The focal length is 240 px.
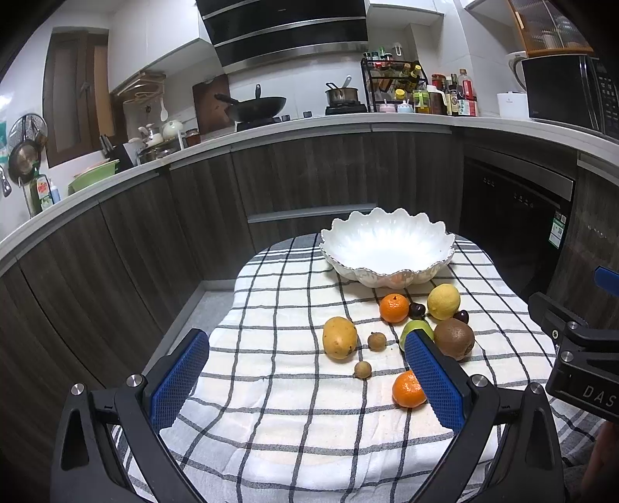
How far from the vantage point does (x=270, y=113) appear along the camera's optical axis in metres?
1.04

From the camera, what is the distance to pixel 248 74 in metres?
1.14

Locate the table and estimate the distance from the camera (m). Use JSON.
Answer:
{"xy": [258, 322], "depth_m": 0.398}

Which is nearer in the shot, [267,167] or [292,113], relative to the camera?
[267,167]

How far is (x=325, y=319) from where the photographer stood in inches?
15.25

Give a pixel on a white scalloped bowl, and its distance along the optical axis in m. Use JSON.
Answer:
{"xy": [387, 247], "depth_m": 0.549}

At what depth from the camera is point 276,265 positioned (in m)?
0.56

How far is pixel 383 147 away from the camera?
0.85 metres

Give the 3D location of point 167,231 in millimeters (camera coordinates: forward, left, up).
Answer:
(1012, 679, 152)

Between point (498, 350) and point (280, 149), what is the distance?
0.96 m

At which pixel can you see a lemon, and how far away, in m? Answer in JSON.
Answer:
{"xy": [444, 301], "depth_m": 0.312}

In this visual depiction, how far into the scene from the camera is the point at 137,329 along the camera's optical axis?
764 millimetres

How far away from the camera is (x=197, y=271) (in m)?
1.27

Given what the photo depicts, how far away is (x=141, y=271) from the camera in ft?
2.73

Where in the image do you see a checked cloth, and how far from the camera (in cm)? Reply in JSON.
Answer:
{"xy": [278, 387], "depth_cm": 28.1}

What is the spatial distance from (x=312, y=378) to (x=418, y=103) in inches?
45.85

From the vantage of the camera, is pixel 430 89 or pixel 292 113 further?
pixel 292 113

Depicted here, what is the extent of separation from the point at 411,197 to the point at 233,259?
3.002ft

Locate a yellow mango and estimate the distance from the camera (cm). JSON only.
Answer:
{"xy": [339, 337], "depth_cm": 30.6}

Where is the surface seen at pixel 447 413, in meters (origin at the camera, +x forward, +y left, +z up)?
(0.060, -0.049, -0.053)

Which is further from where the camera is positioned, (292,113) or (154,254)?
(292,113)

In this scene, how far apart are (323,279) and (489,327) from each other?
33.4cm

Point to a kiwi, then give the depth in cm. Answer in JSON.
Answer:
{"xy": [453, 338], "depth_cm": 25.0}
